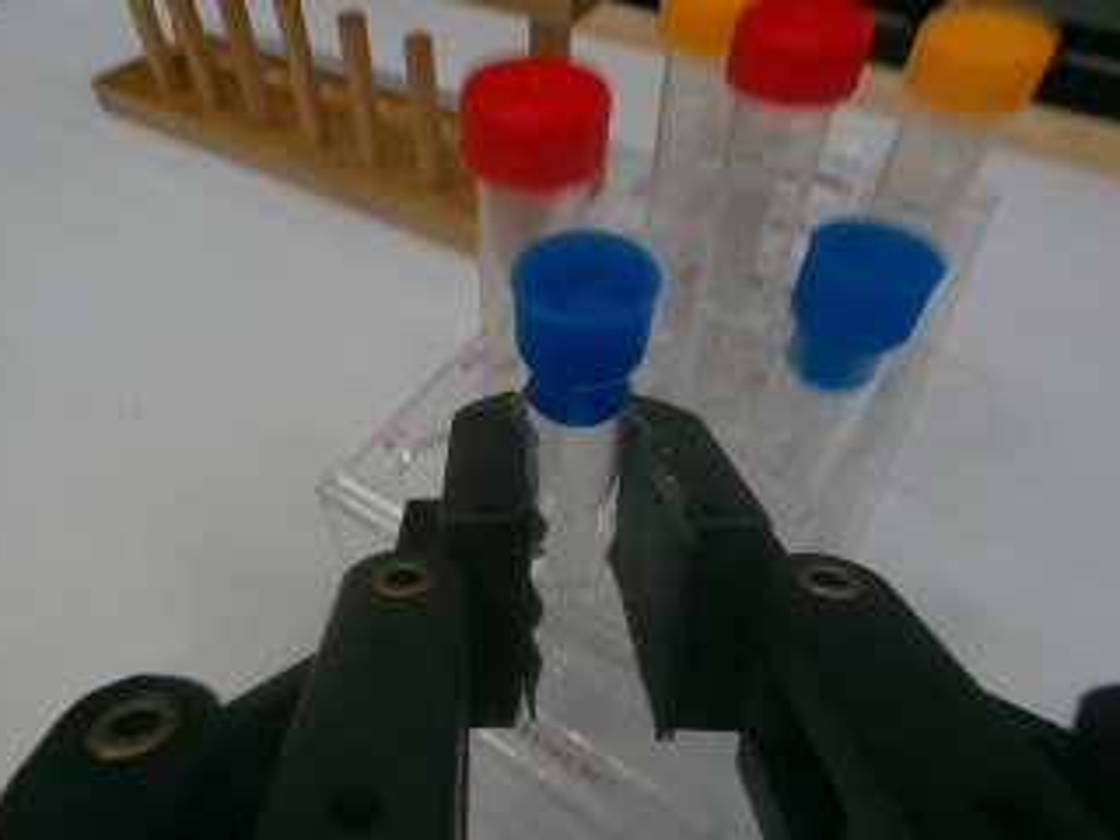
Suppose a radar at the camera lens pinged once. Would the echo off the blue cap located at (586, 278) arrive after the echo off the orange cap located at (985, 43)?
no
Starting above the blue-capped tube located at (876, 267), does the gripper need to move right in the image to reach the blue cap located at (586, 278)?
no
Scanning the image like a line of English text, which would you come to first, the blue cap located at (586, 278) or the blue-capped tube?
the blue cap
